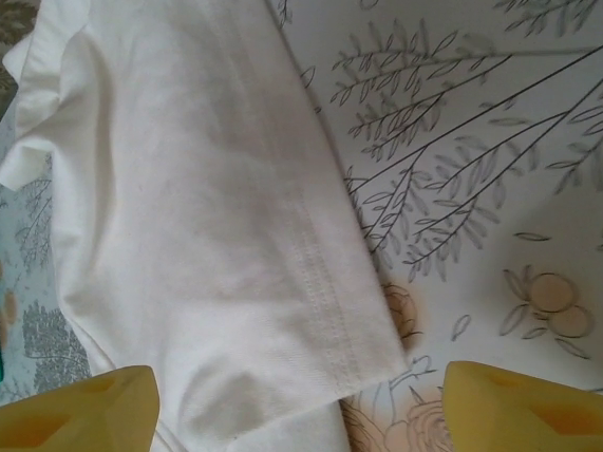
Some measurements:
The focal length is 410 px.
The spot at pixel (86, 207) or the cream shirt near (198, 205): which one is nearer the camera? The cream shirt near (198, 205), it seems.
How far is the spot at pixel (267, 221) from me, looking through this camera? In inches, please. It's about 5.7 in away.
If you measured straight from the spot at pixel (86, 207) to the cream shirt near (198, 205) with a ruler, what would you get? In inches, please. It comes to 2.6 in.
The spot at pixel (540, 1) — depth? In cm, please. It's 9.7 cm away.
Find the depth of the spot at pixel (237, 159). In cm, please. Somewhere near 15.0 cm.
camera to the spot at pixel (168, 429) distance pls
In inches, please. It's about 6.8 in away.
